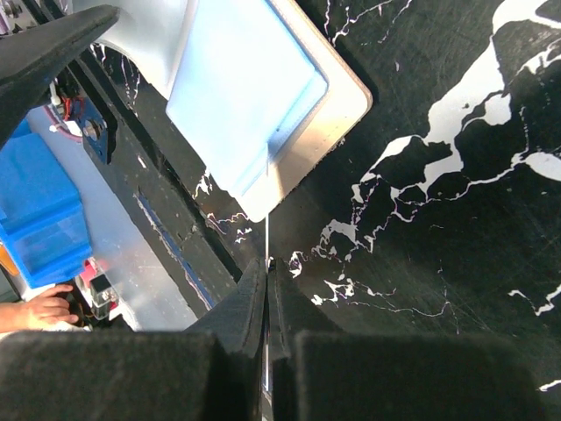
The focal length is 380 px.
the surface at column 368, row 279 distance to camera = 17 cm
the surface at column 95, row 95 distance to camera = 32 cm
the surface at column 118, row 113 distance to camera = 31 cm
